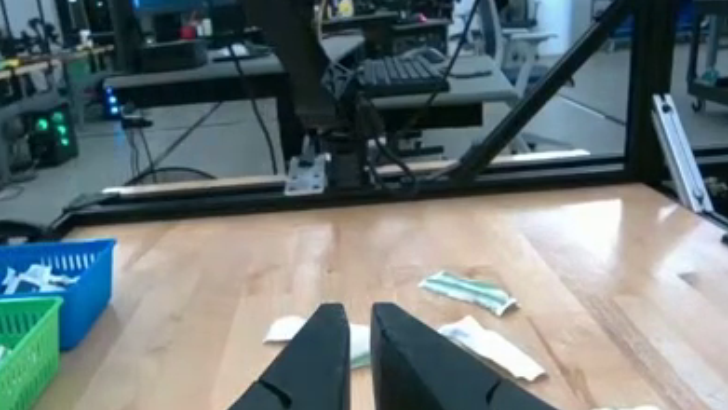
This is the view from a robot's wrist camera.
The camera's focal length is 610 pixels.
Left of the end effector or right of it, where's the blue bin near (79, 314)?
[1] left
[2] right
1
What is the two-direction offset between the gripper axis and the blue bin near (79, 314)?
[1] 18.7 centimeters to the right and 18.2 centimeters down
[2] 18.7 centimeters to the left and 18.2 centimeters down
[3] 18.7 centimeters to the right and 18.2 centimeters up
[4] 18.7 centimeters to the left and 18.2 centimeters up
2
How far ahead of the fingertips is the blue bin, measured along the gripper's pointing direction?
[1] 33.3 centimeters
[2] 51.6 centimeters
1
